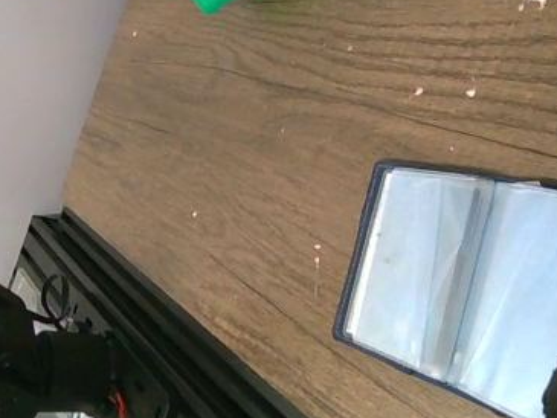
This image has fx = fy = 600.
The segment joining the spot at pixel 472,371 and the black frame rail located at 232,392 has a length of 187 millimeters.
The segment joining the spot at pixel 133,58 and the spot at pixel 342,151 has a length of 337 millimeters.
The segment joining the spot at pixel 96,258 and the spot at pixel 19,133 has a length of 218 millimeters.
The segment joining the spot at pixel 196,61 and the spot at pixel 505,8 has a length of 288 millimeters.
